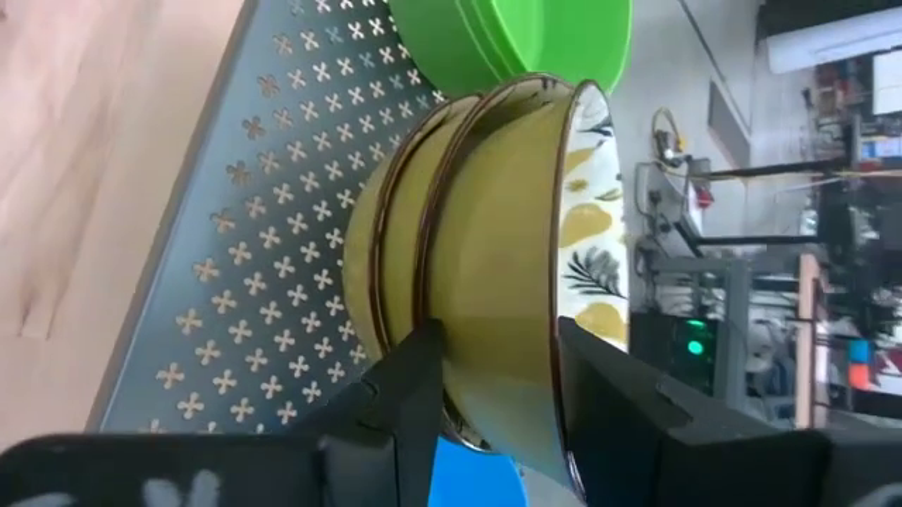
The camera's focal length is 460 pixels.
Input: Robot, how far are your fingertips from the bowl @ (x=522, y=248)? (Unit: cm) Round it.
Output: The Euclidean distance from the gripper fingertips to the bowl @ (x=522, y=248) is 3cm.
